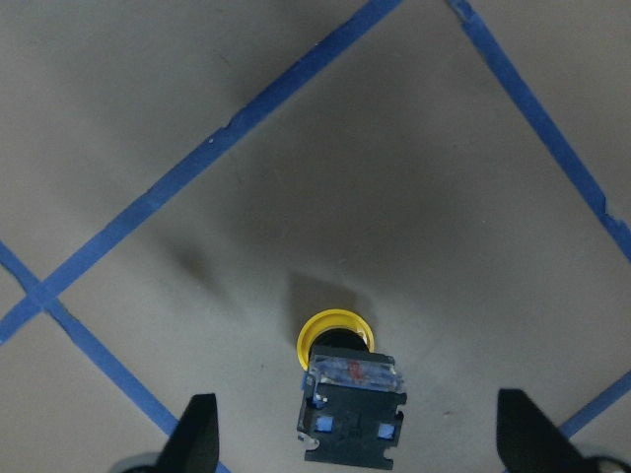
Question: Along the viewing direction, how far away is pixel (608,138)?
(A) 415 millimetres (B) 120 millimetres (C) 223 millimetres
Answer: (C)

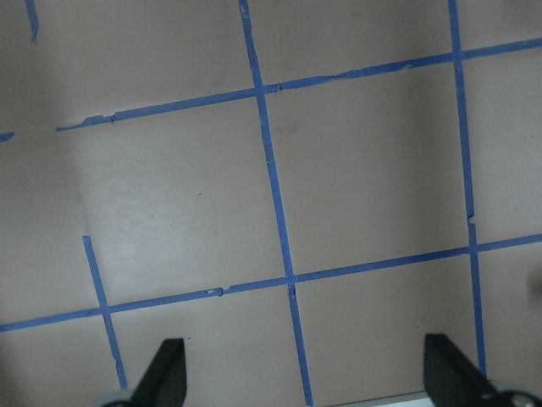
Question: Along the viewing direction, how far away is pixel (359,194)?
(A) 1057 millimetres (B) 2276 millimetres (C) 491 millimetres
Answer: (C)

